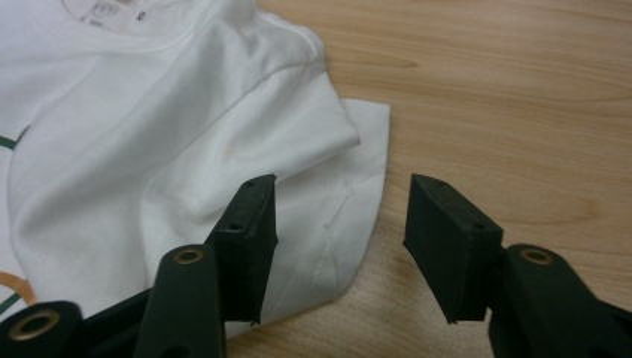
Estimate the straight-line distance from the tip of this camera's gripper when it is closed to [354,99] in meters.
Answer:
0.05

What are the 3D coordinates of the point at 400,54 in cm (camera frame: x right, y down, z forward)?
(4.2, -6.2, 16.1)

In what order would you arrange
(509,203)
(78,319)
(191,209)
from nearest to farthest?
1. (78,319)
2. (191,209)
3. (509,203)

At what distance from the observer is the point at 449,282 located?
0.07 meters

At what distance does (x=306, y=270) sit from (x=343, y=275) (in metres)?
0.01

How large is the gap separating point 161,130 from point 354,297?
0.09m

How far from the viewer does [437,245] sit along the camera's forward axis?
0.08 metres

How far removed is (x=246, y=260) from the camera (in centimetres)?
6.7

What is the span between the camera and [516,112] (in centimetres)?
14.4

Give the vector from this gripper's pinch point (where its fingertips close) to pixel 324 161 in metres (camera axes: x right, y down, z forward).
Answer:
(-0.006, -0.013, 0.008)

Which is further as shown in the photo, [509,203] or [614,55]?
[614,55]

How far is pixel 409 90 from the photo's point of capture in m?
0.15

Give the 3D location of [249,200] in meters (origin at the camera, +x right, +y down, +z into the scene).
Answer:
(-0.016, 0.005, 0.080)

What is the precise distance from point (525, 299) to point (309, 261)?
60 millimetres

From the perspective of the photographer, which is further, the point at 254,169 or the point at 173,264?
the point at 254,169

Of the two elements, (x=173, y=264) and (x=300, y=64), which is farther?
(x=300, y=64)

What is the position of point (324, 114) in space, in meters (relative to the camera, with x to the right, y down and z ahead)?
(0.004, -0.026, 0.129)

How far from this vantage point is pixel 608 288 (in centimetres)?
11.0

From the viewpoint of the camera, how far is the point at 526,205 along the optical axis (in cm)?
12.5

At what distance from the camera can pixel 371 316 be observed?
0.11m

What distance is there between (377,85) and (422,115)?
2.6 cm

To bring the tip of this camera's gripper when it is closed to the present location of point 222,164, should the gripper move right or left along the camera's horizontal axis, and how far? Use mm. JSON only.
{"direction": "left", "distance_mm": 38}

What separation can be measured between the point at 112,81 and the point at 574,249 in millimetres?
193

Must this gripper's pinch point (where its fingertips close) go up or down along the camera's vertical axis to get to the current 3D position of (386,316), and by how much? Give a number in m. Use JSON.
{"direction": "down", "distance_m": 0.040}

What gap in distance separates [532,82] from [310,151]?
0.12m

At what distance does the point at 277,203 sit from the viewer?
3.92 inches

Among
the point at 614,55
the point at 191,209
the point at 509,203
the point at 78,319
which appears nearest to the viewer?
the point at 78,319
